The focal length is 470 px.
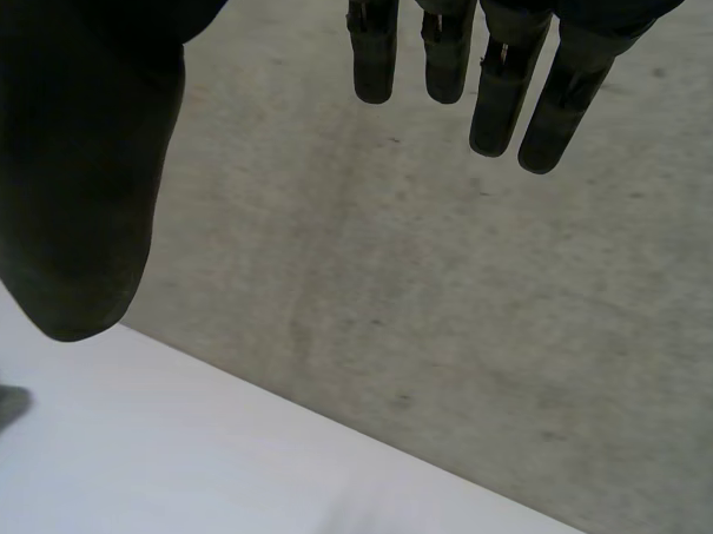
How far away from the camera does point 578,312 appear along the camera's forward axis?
24.18 inches

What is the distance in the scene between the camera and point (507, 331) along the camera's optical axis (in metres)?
0.639

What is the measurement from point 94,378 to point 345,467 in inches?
13.91

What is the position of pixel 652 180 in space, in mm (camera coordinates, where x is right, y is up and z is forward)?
(372, 108, 582)

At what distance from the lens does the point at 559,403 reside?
2.060ft

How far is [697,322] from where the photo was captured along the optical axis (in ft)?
1.901

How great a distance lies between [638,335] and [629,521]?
25.2 cm

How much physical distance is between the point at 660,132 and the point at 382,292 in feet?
1.349

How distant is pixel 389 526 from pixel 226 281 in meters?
0.428

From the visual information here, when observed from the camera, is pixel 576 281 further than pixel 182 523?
Yes

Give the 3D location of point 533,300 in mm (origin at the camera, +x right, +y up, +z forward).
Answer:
(239, -44, 628)

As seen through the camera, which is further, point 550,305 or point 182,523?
point 550,305

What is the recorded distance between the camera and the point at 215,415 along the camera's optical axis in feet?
2.035

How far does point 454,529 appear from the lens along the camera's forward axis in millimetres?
546

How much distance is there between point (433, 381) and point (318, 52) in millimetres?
507

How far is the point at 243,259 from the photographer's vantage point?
73.3 cm

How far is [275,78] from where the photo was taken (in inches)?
27.52

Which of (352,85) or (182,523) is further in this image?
(352,85)

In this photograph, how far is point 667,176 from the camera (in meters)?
0.577

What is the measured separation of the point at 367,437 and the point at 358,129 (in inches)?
17.89

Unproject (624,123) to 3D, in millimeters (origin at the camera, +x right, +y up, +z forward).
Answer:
(338, 182, 585)
